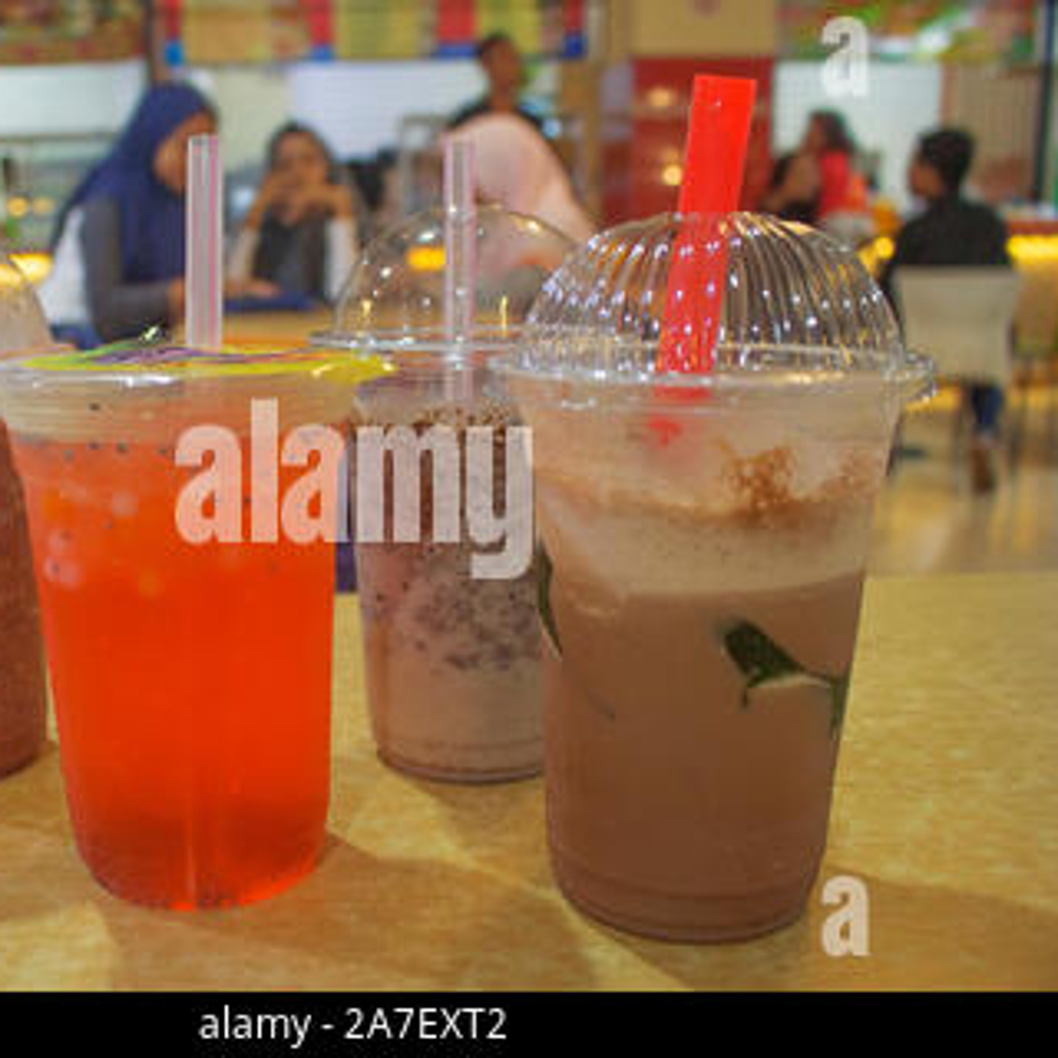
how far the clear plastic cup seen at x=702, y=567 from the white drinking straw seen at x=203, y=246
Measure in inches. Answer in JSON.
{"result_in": 5.6}
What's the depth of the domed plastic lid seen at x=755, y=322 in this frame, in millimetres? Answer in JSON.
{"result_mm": 471}
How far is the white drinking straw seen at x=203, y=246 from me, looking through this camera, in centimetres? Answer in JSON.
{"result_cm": 45.1}
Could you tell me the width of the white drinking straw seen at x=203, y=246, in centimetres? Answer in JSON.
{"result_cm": 0.8}
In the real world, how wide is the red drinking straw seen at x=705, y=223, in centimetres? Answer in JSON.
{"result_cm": 1.0}
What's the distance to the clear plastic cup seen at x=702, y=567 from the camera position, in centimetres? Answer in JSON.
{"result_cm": 41.7}
